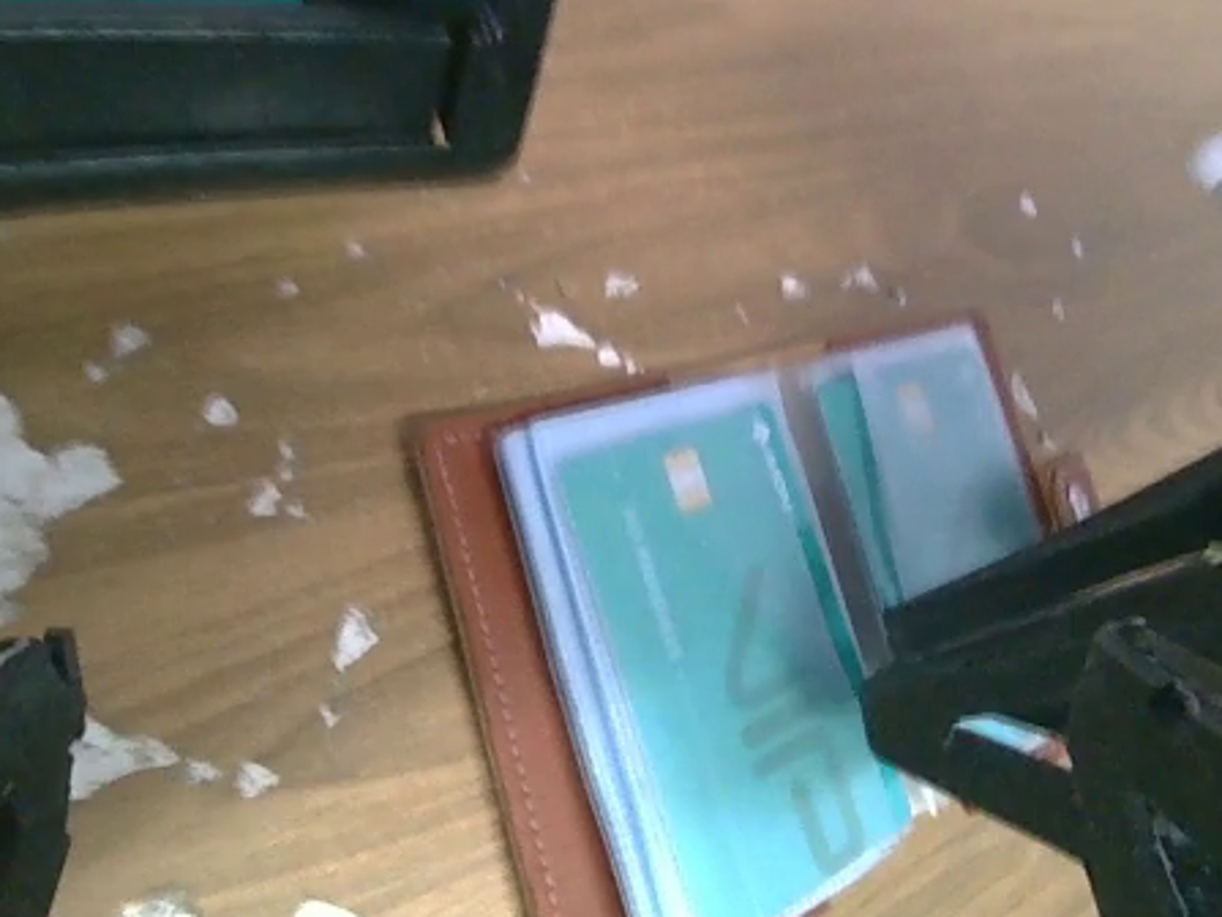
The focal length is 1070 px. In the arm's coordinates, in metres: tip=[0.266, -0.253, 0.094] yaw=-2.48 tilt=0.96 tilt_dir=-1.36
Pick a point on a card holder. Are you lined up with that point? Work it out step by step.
Card holder: pixel (576, 910)
Where the gripper would land if it went straight down: (279, 727)
Offset right in the picture ≈ 0.051 m
Offset up in the picture ≈ -0.029 m
Picture right, in the arm's axes = (cos(yaw), sin(yaw)) = (cos(-2.48), sin(-2.48)) = (-0.789, -0.614)
Picture up, in the arm's axes = (-sin(yaw), cos(yaw)) = (0.614, -0.789)
Move = offset right × picture right + offset up × picture up = 0.051 × (-0.789, -0.614) + (-0.029) × (0.614, -0.789) = (-0.058, -0.008) m
New position = tip + move = (0.266, -0.253) + (-0.058, -0.008) = (0.208, -0.261) m
Distance to move = √((-0.058)² + (-0.008)²) = 0.059 m
Lined up (within 0.02 m)? 0.059 ≥ 0.02, so no
